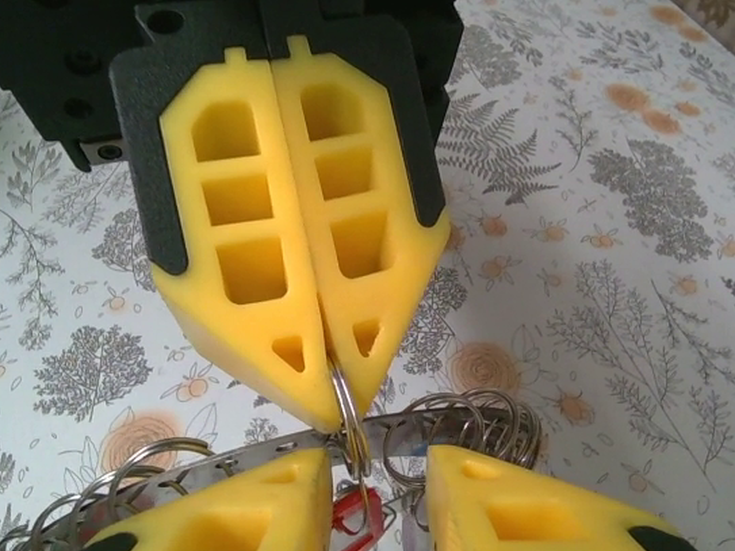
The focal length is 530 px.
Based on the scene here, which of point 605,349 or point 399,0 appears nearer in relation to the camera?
point 399,0

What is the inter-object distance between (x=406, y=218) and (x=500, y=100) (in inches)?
16.49

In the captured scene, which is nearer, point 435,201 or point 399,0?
point 435,201

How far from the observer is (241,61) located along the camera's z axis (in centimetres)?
9.3

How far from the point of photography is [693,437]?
296 millimetres

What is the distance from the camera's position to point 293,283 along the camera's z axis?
0.289 ft

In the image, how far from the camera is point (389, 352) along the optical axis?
0.092 meters

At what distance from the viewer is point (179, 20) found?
3.83 inches

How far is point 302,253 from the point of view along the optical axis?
89 mm

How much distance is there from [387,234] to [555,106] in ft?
1.424

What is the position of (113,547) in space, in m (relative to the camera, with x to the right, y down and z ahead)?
(-0.030, 0.032, 0.062)

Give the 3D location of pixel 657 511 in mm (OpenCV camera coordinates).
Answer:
(151, 123, 272)

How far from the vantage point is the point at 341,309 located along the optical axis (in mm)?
90

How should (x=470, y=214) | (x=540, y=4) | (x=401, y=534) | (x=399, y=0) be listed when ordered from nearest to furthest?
1. (x=399, y=0)
2. (x=401, y=534)
3. (x=470, y=214)
4. (x=540, y=4)

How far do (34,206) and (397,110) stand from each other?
0.368 m

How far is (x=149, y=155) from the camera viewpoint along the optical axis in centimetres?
8.7

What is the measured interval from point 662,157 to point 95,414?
45.7 centimetres
